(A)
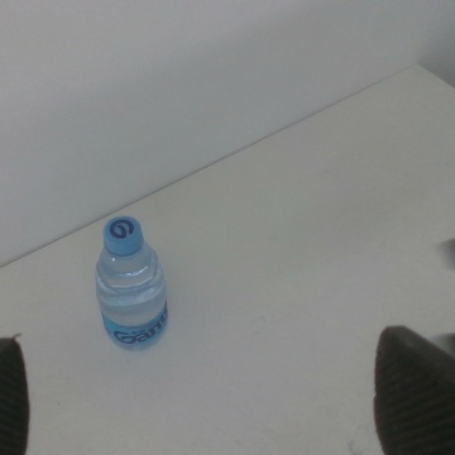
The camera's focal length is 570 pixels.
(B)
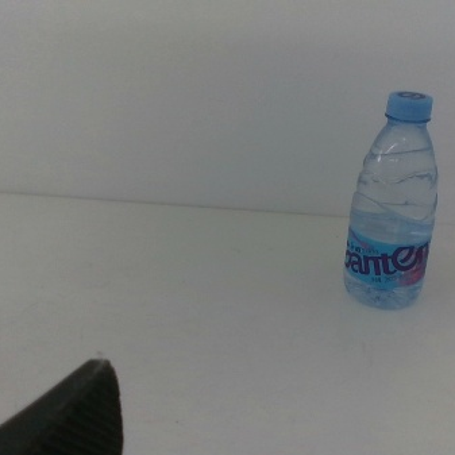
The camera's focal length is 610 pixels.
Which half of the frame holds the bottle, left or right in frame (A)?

left

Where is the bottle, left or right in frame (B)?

right

